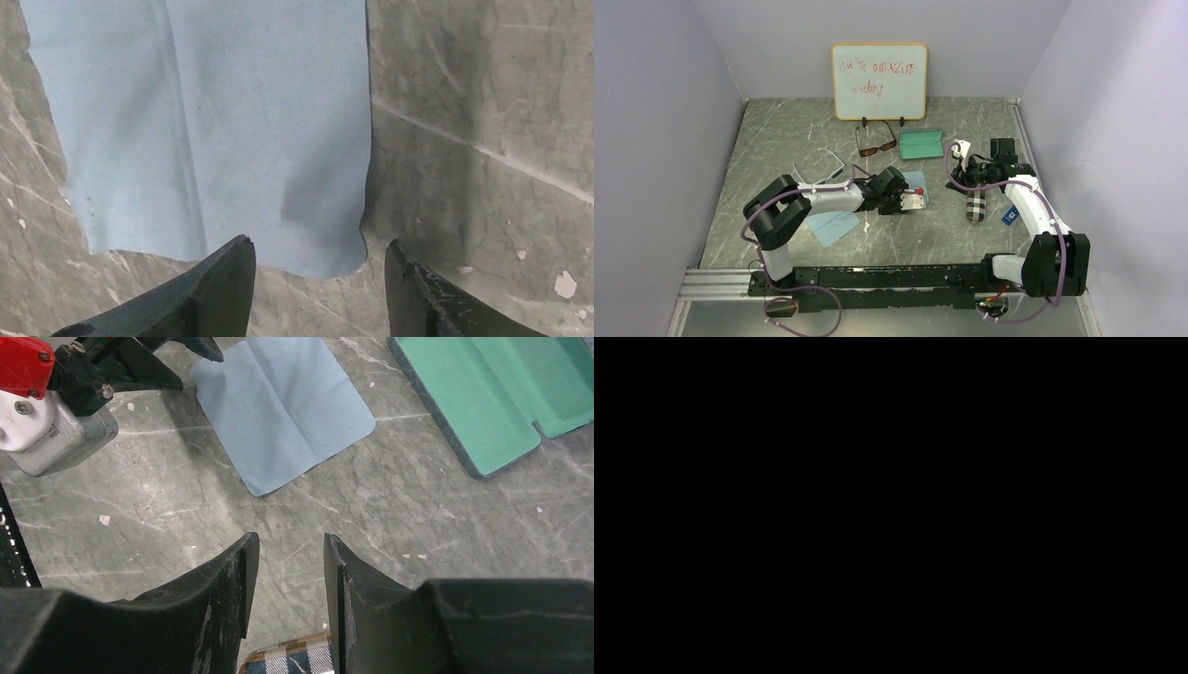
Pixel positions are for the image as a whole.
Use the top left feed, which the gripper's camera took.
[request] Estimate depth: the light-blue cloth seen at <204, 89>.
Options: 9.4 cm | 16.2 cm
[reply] 16.2 cm
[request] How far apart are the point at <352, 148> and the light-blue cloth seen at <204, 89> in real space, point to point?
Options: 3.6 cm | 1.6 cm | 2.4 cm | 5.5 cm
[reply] 5.5 cm
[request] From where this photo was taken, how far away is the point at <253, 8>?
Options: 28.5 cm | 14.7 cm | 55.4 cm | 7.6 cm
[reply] 14.7 cm
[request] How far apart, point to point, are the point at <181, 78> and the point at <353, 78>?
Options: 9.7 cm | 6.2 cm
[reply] 6.2 cm
